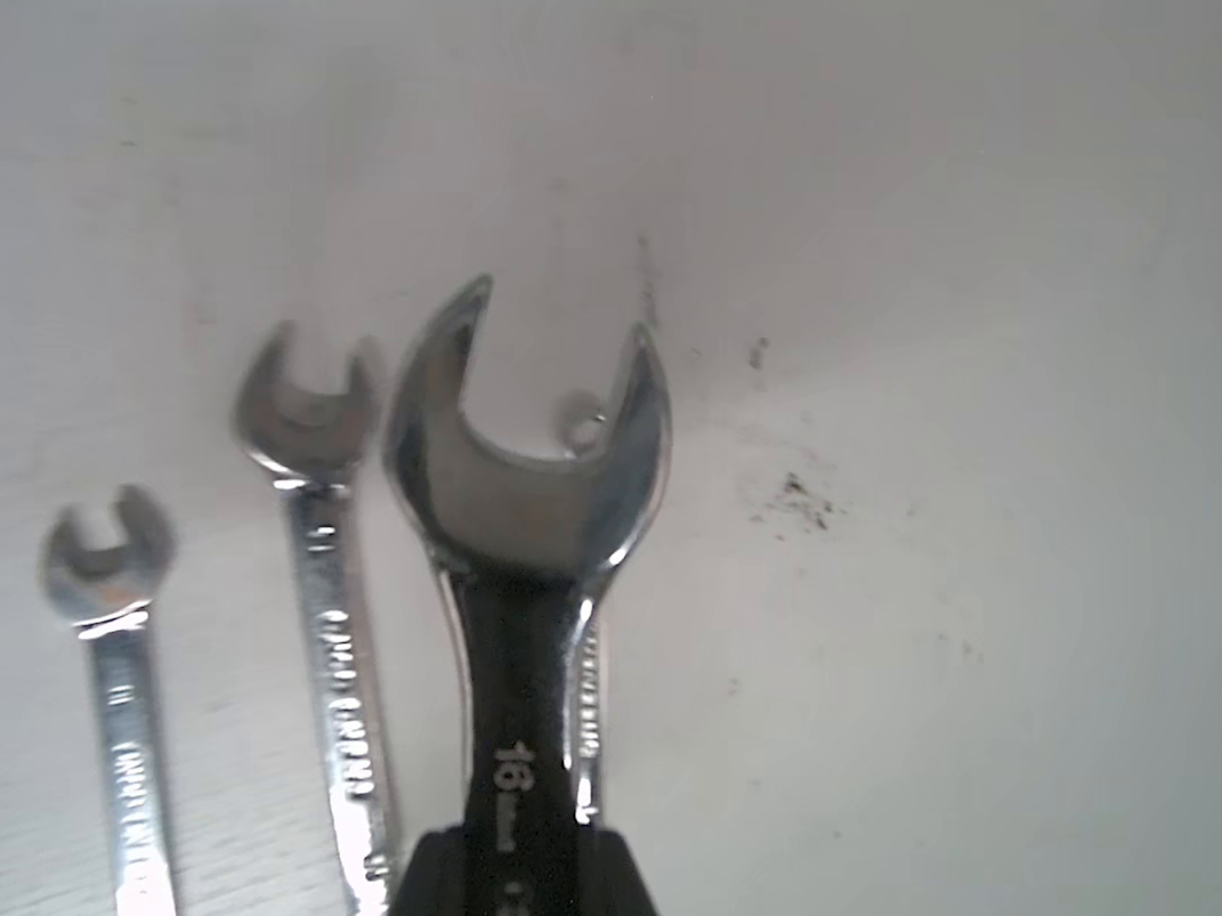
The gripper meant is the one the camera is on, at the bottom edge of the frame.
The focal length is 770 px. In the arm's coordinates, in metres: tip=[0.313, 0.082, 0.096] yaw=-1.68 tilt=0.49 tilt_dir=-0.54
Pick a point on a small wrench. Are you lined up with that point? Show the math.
Small wrench: at (299, 430)
Spot straight below the gripper: (508, 872)
Offset right in the picture ≈ -0.029 m
Offset up in the picture ≈ 0.050 m
Picture right, in the arm's axes = (cos(yaw), sin(yaw)) = (cos(-1.68), sin(-1.68)) = (-0.109, -0.994)
Picture up, in the arm's axes = (-sin(yaw), cos(yaw)) = (0.994, -0.109)
Move = offset right · picture right + offset up · picture up = -0.029 · (-0.109, -0.994) + 0.050 · (0.994, -0.109) = (0.053, 0.023) m
Goal = tip + move = (0.313, 0.082) + (0.053, 0.023) = (0.366, 0.105) m
Length of the move = √(0.053² + 0.023²) = 0.058 m
Lined up (within 0.02 m)? 0.058 ≥ 0.02, so no
